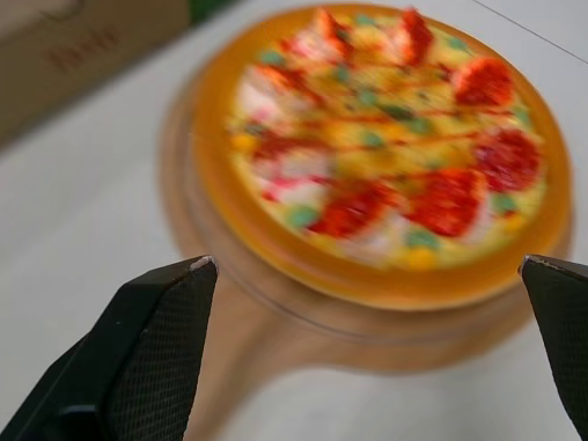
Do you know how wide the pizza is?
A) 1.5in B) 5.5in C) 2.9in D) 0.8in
B
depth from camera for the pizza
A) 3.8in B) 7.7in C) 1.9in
B
